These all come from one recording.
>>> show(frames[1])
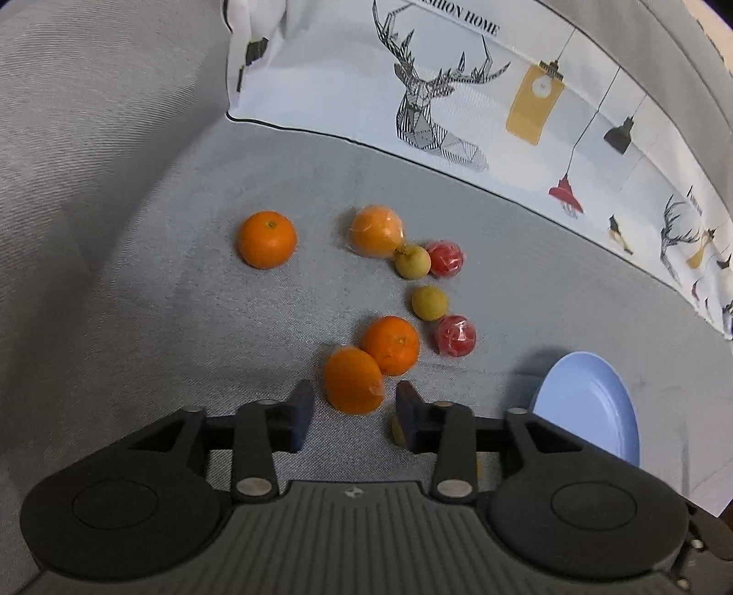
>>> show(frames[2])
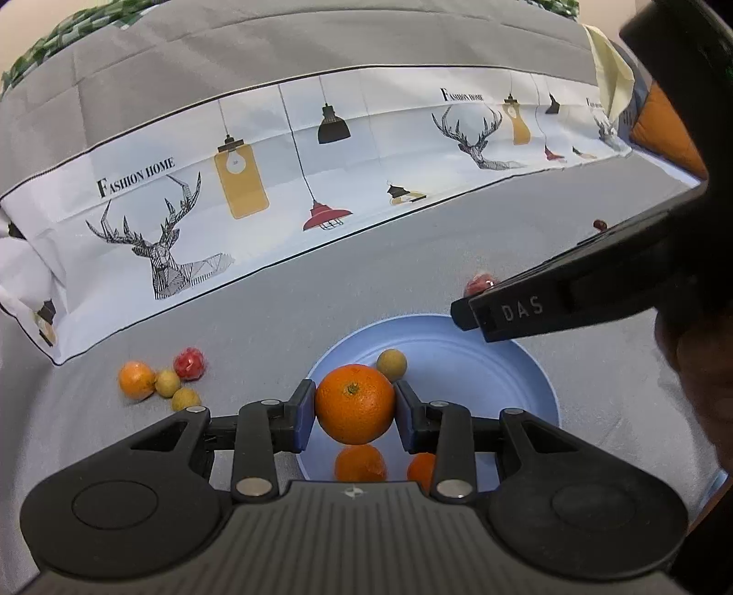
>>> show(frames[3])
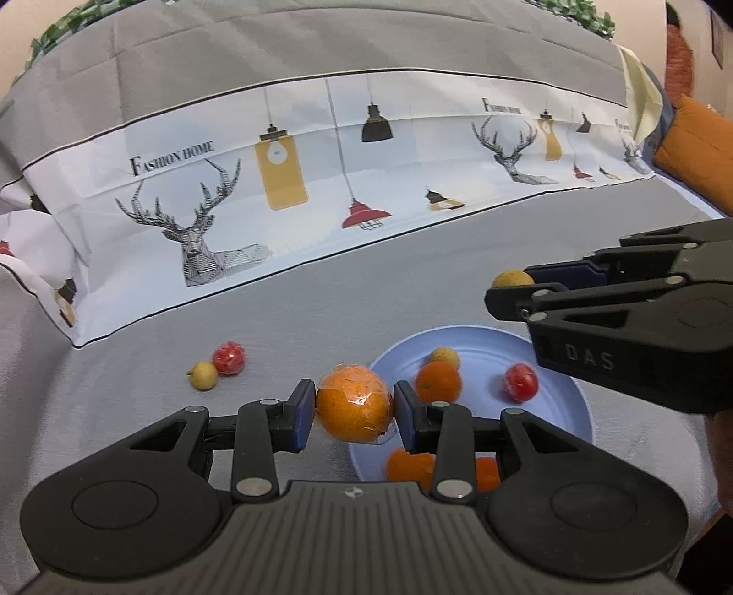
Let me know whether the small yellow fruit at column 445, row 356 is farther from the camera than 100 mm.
Yep

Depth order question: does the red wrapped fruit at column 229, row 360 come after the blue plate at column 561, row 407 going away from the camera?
Yep

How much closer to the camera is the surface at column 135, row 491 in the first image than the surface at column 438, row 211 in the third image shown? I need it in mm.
471 mm

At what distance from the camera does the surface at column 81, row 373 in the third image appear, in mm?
Approximately 297 mm

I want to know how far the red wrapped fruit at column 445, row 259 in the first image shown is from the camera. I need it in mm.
Approximately 257 mm

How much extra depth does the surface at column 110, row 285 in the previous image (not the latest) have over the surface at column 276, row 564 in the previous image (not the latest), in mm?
Approximately 372 mm

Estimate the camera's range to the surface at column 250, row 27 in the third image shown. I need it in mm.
Approximately 365 mm

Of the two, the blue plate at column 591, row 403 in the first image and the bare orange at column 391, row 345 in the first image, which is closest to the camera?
The bare orange

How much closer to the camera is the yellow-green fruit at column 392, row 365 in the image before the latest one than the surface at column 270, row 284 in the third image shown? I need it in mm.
134 mm

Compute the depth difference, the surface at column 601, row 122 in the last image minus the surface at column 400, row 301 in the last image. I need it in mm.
Approximately 302 mm

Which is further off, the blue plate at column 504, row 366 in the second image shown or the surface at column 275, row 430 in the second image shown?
The blue plate at column 504, row 366 in the second image shown

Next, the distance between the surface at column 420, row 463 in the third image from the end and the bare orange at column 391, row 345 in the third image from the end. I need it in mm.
Approximately 84 mm

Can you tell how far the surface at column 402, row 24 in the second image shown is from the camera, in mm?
Approximately 471 mm

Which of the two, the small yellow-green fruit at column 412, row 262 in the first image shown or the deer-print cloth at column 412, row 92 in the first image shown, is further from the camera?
The deer-print cloth

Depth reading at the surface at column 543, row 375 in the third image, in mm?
Approximately 271 mm

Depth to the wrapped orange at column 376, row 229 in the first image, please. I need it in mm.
Approximately 236 mm

